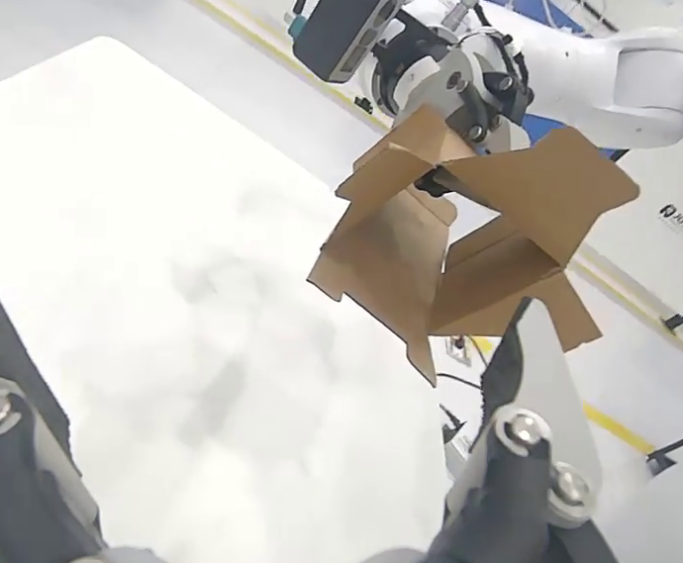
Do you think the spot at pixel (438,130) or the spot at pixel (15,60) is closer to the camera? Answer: The spot at pixel (438,130) is closest.
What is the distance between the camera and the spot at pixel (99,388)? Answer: That's 31.8 centimeters.
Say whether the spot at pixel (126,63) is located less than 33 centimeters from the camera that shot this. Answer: no
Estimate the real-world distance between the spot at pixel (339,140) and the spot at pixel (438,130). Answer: Straight line: 238.6 centimeters.
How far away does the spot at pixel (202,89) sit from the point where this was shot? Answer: 203.6 centimeters or so.
